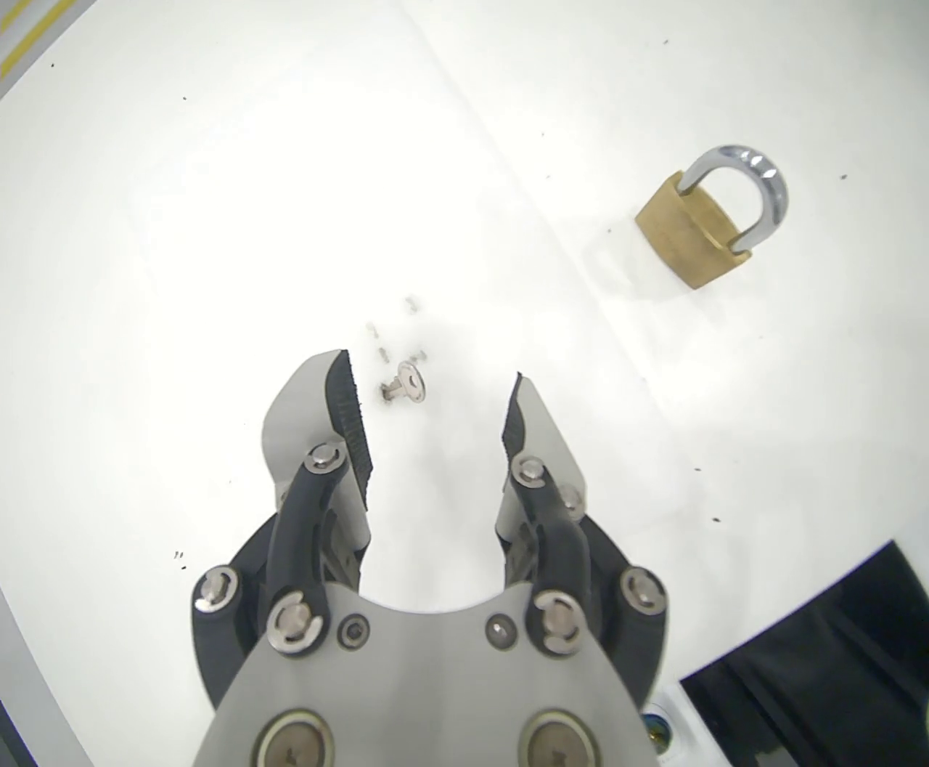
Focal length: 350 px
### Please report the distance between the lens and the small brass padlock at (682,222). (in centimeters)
13.8

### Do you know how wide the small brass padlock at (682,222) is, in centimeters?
4.0

